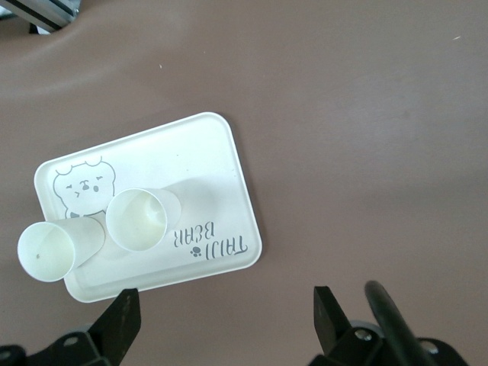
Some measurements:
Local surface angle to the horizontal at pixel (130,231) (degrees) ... 77
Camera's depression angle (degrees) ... 81
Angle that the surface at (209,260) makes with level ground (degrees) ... 1
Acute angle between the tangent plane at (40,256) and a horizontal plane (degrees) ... 59
